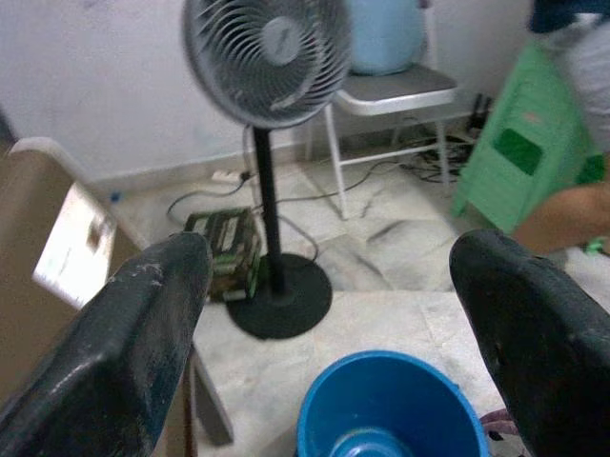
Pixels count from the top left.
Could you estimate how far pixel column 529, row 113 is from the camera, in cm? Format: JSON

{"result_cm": 96.0}

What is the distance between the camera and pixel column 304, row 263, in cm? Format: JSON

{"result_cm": 109.4}

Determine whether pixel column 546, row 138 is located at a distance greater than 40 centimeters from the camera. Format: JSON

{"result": true}

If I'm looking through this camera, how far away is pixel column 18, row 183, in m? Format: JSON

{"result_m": 0.260}

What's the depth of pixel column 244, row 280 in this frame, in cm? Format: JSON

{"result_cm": 96.3}

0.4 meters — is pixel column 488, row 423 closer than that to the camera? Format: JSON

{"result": false}

